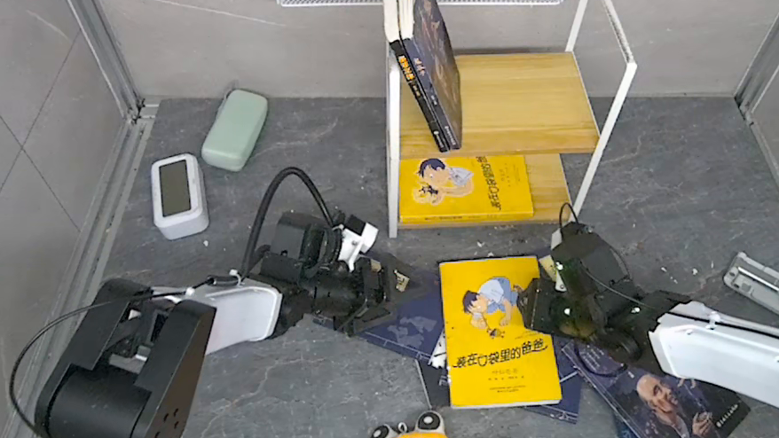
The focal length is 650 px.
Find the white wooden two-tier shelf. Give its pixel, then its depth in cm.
(534, 105), 93.6 cm
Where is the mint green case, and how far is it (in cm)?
(233, 132), 115.4 cm
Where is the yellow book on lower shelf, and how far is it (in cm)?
(472, 186), 104.3 cm
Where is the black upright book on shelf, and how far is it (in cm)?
(414, 17), 75.4 cm
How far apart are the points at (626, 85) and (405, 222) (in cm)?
39.2
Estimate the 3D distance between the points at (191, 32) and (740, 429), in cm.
104.4
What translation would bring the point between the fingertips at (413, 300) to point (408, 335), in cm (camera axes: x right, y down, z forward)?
-0.6, 5.3, 1.5
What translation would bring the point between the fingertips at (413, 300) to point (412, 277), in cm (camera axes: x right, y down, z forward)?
-0.1, -3.9, -4.3
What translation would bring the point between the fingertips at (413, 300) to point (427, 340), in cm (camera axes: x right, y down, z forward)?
2.0, 5.6, 0.2
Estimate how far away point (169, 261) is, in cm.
102.5
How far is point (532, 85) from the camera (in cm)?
97.6
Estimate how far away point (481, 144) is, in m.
0.889
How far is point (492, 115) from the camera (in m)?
0.926
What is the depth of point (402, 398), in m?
0.875
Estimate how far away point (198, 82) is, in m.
1.236
